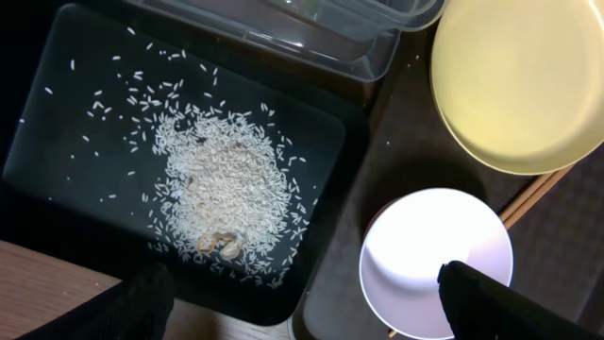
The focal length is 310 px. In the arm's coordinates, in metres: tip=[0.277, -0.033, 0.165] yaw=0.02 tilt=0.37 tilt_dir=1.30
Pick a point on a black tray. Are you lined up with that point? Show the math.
Black tray: pixel (57, 112)
Going straight down, the gripper lands at: (281, 189)
Gap right in the image ≈ -0.181 m
Gap up in the image ≈ 0.064 m
Image right, in the arm's axes = (cos(yaw), sin(yaw)) = (cos(0.02), sin(0.02)) = (1.000, 0.020)
Image up, in the arm's axes = (-sin(yaw), cos(yaw)) = (-0.020, 1.000)
Move = gap right × image right + gap up × image up = -0.181 × (1.000, 0.020) + 0.064 × (-0.020, 1.000) = (-0.182, 0.060) m
Target = tip + move = (0.277, -0.033) + (-0.182, 0.060) = (0.095, 0.027) m
Distance to move = √((-0.182)² + 0.060²) = 0.192 m
Lined up (within 0.02 m)? 0.192 ≥ 0.02, so no
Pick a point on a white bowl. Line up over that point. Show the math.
White bowl: pixel (434, 260)
Going straight down, the gripper lands at: (281, 189)
Gap right in the image ≈ 0.142 m
Gap up in the image ≈ -0.067 m
Image right, in the arm's axes = (cos(yaw), sin(yaw)) = (cos(0.02), sin(0.02)) = (1.000, 0.020)
Image up, in the arm's axes = (-sin(yaw), cos(yaw)) = (-0.020, 1.000)
Move = gap right × image right + gap up × image up = 0.142 × (1.000, 0.020) + (-0.067) × (-0.020, 1.000) = (0.143, -0.064) m
Target = tip + move = (0.277, -0.033) + (0.143, -0.064) = (0.420, -0.097) m
Distance to move = √(0.143² + (-0.064)²) = 0.157 m
Lined up before the move (within 0.02 m)? 0.157 ≥ 0.02, so no
